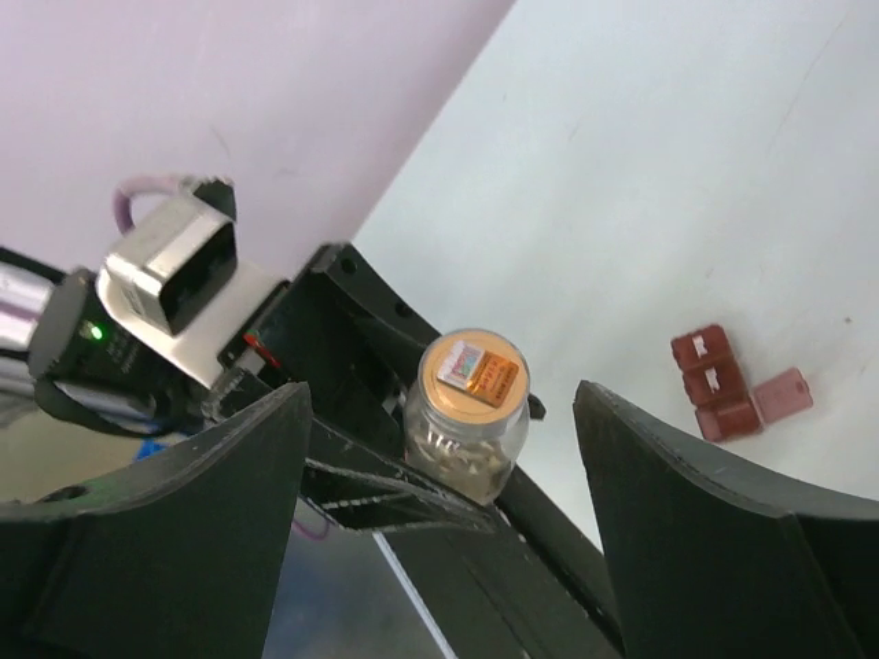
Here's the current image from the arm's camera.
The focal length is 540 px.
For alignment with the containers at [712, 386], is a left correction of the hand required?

nope

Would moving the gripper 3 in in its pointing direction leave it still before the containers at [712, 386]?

yep

